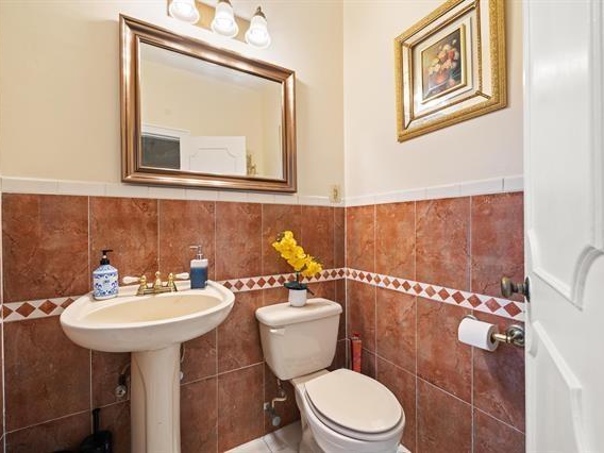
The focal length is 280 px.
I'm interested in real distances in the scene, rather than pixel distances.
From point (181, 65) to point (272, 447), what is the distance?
6.41ft

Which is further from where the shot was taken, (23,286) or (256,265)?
(256,265)

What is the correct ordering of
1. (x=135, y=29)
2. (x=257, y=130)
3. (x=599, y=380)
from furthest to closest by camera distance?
(x=257, y=130), (x=135, y=29), (x=599, y=380)

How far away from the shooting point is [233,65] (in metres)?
1.41

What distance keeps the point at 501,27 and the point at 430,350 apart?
1324 mm

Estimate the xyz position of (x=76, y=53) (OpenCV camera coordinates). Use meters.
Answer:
(-0.90, -0.69, 1.08)

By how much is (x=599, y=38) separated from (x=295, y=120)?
4.52ft

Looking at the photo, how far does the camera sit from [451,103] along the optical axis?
1.23m

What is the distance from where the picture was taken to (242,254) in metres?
1.43

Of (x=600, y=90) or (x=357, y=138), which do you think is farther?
(x=357, y=138)

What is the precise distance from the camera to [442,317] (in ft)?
4.11

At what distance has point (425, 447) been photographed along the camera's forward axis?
1.33 m

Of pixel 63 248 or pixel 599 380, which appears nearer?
pixel 599 380

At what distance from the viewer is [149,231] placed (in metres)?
1.20

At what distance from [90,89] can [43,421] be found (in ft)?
4.24

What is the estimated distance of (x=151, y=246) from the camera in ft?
3.96

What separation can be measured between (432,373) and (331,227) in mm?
901

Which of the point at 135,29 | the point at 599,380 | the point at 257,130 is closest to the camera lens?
the point at 599,380

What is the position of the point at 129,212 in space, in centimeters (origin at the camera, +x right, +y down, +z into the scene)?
(-74, -6, 116)

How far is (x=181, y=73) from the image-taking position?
4.29 ft

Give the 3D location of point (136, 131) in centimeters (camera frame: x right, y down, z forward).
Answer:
(-71, -41, 117)

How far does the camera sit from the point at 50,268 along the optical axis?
102cm

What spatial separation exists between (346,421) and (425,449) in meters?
0.62
